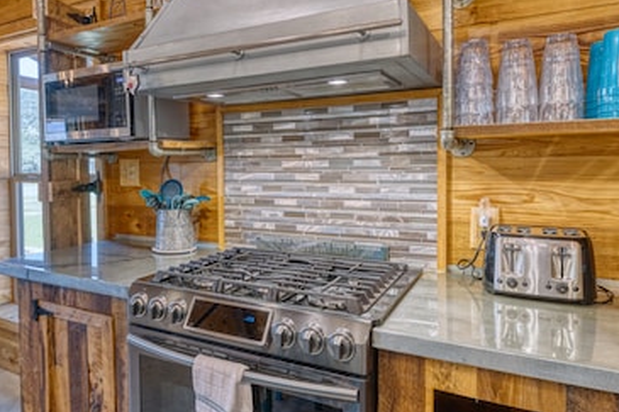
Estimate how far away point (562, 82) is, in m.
1.275
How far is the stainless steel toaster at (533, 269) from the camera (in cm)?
128.1
